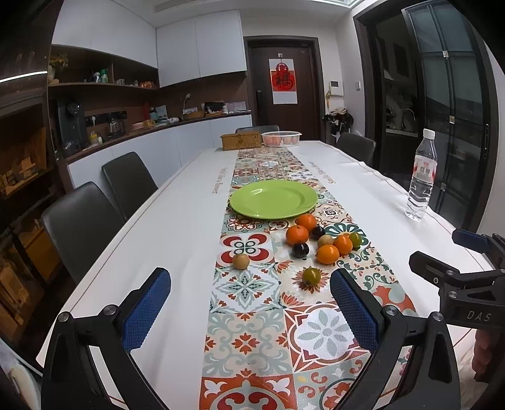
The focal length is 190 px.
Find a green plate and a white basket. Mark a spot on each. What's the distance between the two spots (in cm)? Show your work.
Green plate: pixel (276, 198), depth ≈ 50.3 cm
White basket: pixel (277, 138), depth ≈ 112.4 cm
Offset in the image plane ≈ 43.4 cm
Depth offset = 112.4 - 50.3 = 62.1 cm
Straight-line distance = √(offset in the image plane² + depth offset²) = √(43.4² + 62.1²) = 75.8 cm
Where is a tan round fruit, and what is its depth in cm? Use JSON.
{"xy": [325, 239], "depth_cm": 30.6}
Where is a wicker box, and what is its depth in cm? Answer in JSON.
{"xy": [244, 140], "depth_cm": 116.8}
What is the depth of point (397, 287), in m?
0.22
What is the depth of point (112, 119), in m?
1.29
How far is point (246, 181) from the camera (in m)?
0.65
